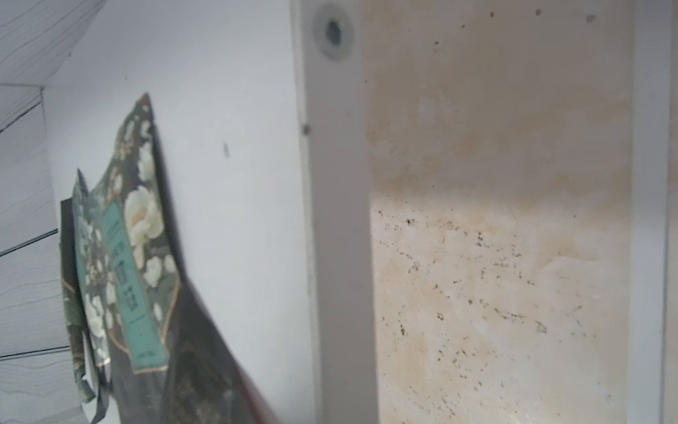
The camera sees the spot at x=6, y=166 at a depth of 608 mm.
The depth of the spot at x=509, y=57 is 209 mm.
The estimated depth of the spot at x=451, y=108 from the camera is 239 mm.
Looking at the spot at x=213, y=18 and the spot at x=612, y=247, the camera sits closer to the spot at x=213, y=18.
